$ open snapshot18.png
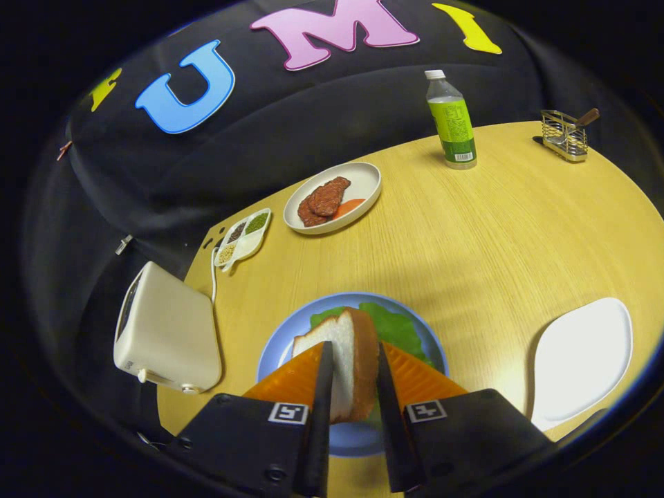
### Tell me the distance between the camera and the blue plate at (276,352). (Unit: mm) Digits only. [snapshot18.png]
229

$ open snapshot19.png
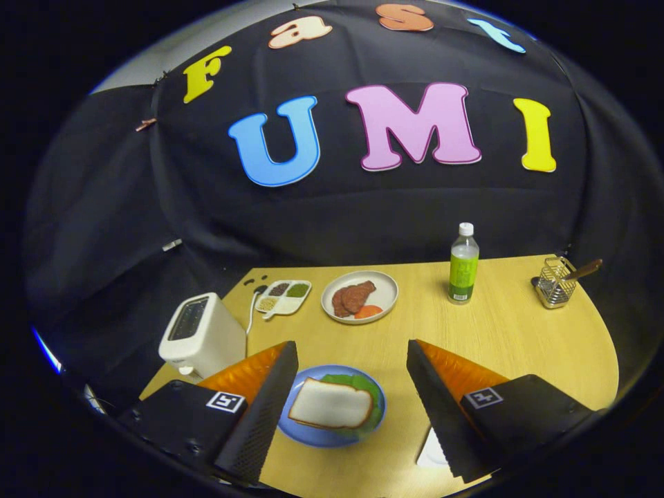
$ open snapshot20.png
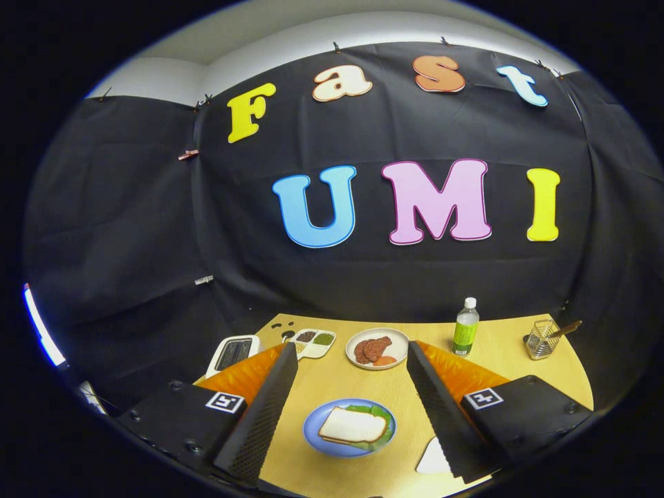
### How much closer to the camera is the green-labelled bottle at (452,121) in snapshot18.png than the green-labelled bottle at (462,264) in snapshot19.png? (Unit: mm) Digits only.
154

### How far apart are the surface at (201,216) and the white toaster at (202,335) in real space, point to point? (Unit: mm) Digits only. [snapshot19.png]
772

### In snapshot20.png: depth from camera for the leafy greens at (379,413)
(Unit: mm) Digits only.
362

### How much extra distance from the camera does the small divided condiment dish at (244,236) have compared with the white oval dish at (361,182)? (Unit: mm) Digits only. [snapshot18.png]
70

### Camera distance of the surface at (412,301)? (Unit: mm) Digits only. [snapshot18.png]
226

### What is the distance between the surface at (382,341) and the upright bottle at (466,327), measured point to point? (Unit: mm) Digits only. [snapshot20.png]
275

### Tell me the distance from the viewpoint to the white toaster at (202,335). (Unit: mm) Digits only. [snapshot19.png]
331

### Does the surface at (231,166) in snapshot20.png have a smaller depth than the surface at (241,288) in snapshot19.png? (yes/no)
no

